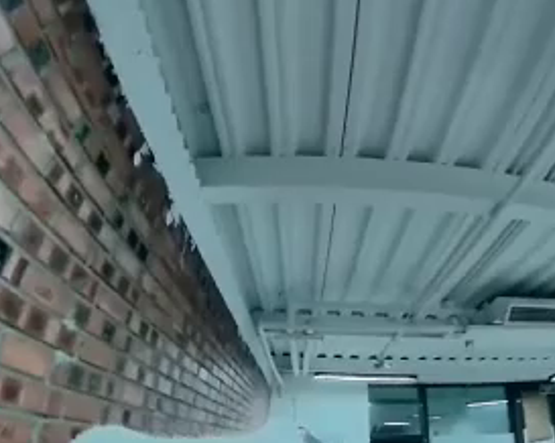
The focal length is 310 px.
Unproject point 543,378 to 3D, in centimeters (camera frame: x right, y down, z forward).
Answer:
(429.9, 222.2, 348.6)

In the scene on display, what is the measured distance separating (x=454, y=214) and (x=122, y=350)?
1.709 metres

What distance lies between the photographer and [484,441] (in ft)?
10.453

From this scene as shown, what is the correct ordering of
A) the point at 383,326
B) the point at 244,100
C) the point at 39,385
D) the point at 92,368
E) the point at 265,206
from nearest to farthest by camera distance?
the point at 39,385, the point at 92,368, the point at 244,100, the point at 265,206, the point at 383,326

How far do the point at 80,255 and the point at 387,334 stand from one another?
2511mm

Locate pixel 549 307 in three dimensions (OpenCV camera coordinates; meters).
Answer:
(2.075, 0.525, 1.804)

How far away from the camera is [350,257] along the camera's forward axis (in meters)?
2.020

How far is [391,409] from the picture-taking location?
3624 millimetres

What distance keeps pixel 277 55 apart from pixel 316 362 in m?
3.777

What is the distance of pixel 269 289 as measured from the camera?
244.5cm

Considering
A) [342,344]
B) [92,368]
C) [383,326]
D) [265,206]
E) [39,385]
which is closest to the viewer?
[39,385]

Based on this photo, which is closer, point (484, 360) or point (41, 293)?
point (41, 293)

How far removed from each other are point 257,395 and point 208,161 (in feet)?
7.475

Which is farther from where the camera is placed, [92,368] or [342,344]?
[342,344]

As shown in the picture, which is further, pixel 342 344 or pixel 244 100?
pixel 342 344

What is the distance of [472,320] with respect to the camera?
84.04 inches

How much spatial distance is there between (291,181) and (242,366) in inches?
56.51

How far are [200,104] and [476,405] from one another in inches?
201.93

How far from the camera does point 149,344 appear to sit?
79.8cm

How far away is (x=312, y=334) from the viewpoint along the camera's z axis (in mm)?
2431

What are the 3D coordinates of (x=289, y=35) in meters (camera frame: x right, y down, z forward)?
(0.039, -0.647, 1.043)

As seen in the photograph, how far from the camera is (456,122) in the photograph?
120.1 cm

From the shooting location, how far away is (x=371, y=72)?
111.1cm
